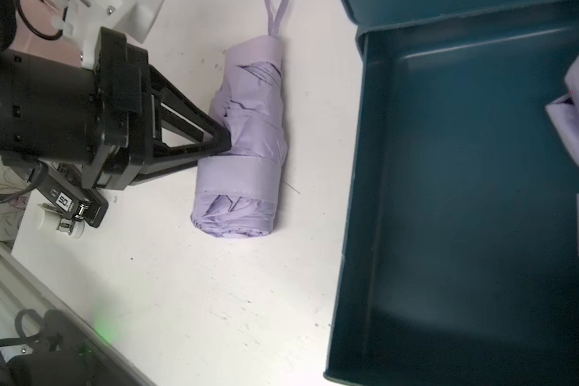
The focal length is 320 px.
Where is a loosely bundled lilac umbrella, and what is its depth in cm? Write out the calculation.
Position in the image: (239, 175)
Edge pixels: (215, 98), (282, 110)
Span in pixels = √((282 - 215)² + (110 - 98)²) = 68 px
Actual span ≈ 5.6 cm
Depth = focal length · actual span / span in pixels = 320 · 5.6 / 68 = 26.4 cm
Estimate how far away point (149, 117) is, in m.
0.205
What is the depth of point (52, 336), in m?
0.355
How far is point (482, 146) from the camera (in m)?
0.189
